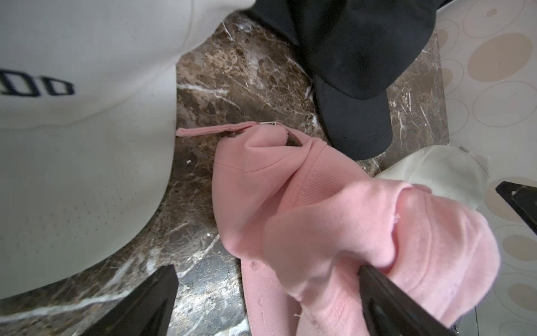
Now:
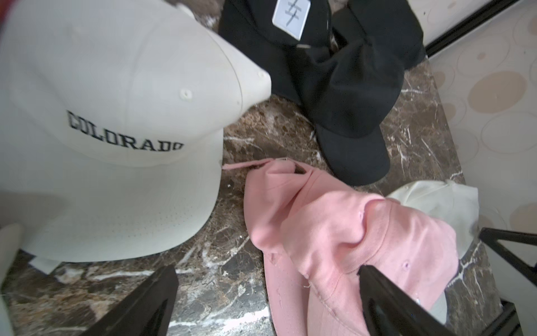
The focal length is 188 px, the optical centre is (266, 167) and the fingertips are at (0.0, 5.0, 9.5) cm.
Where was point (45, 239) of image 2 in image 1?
out of view
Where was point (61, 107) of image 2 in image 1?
out of view
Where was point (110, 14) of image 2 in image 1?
out of view
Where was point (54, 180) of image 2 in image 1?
out of view
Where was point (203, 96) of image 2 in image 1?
out of view
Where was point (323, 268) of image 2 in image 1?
[326, 294]
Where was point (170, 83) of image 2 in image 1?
out of view
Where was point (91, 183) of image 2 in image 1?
out of view
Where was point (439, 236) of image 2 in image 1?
[492, 243]
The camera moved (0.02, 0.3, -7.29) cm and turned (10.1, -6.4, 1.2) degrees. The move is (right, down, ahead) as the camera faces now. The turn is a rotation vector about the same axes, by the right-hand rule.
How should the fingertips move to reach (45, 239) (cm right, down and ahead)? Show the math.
In image 1: out of view, so can't triangulate
Estimated depth ~ 14.5 cm
Right of the camera ~ -17.2 cm
Down from the camera ~ 5.3 cm
Offset = (right, down, depth) - fingertips = (-17.2, 5.3, 14.5) - (0.0, 5.0, 9.5) = (-17.2, 0.3, 5.0) cm
Between the fingers? no
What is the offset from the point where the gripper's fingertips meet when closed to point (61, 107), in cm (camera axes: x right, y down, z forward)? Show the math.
In image 1: out of view, so can't triangulate
Estimated depth ~ 13.3 cm
Right of the camera ~ -14.6 cm
Down from the camera ~ -4.0 cm
Offset = (right, down, depth) - fingertips = (-14.6, -4.0, 13.3) - (0.0, 5.0, 9.5) = (-14.6, -9.0, 3.8) cm
Between the fingers? no
